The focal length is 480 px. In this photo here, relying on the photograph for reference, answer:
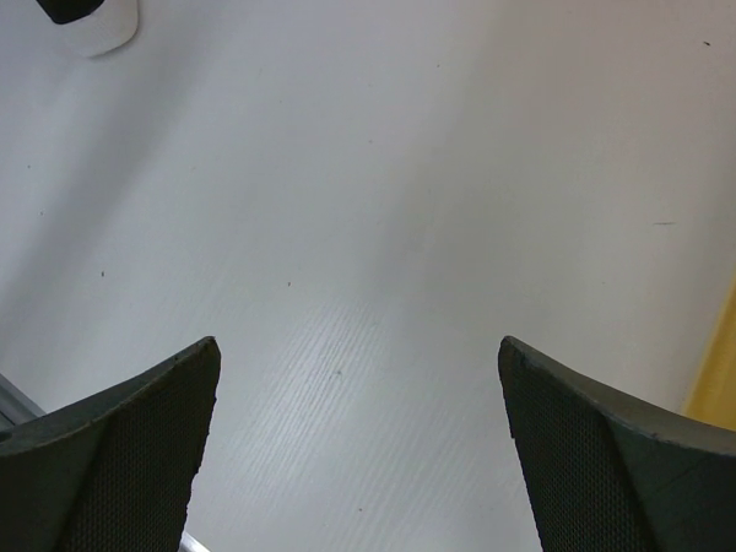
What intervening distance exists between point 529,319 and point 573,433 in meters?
0.255

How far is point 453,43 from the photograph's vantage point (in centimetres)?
40.7

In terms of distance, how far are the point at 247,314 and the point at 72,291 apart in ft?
0.592

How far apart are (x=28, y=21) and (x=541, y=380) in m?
0.673

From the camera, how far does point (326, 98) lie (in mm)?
423

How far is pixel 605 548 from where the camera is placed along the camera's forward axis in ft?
0.278

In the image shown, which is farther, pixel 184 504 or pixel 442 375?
pixel 442 375

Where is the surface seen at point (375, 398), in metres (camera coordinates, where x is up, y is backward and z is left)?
(-0.090, -0.353, -0.006)

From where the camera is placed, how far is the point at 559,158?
0.364 m

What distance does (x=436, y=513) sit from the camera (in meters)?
0.326

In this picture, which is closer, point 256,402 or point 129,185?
point 256,402

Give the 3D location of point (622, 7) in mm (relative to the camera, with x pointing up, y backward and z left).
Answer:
(212, -381, -202)

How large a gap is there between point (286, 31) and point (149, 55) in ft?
0.488

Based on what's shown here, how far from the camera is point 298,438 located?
35.9 cm

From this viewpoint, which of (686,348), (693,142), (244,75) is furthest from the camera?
(244,75)

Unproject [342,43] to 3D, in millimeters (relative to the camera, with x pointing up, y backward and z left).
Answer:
(209, -432, 23)

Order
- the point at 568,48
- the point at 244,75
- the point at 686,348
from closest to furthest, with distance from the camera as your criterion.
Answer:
1. the point at 686,348
2. the point at 568,48
3. the point at 244,75

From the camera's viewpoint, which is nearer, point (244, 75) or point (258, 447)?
point (258, 447)

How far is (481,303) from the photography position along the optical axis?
1.154ft

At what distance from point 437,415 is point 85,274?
13.45 inches

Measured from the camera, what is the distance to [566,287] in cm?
34.1

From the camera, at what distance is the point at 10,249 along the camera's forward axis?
46.5 cm

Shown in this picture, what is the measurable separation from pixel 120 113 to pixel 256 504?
0.389 meters
